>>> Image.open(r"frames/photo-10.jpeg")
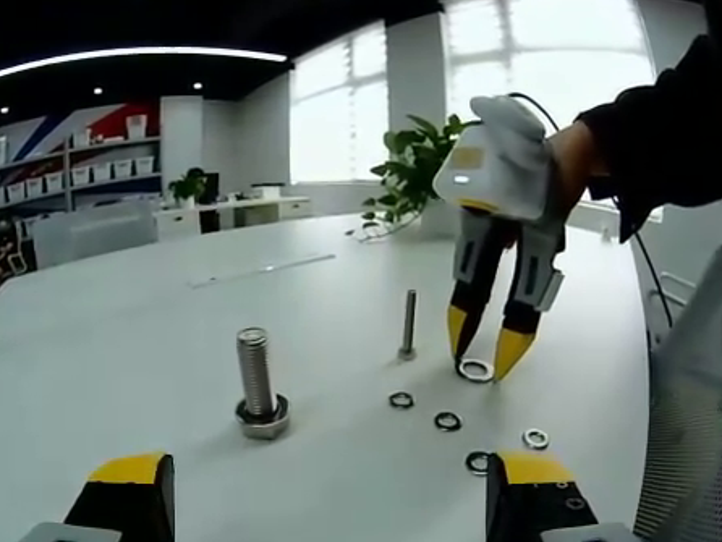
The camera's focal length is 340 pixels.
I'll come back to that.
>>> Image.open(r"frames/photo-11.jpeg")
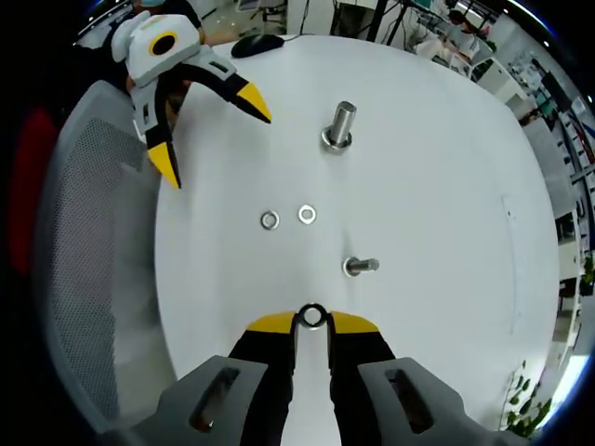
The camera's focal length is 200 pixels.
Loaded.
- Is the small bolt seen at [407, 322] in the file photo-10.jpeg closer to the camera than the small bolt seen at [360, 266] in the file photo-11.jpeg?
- no
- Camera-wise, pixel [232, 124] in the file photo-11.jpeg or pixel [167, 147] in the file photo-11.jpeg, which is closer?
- pixel [167, 147] in the file photo-11.jpeg
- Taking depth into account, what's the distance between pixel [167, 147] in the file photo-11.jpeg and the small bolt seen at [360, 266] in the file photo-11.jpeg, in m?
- around 0.207 m
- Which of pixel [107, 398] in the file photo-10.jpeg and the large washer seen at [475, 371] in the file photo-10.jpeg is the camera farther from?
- the large washer seen at [475, 371] in the file photo-10.jpeg
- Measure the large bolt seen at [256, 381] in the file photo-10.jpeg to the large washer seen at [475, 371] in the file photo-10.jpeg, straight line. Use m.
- around 0.183 m
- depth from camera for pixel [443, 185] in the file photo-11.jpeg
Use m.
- around 0.222 m
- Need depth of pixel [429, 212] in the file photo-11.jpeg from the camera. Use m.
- around 0.212 m
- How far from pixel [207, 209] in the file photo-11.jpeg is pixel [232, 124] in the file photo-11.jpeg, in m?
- around 0.119 m
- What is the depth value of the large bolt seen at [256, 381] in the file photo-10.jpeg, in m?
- around 0.182 m
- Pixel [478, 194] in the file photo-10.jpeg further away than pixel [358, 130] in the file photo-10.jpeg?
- no
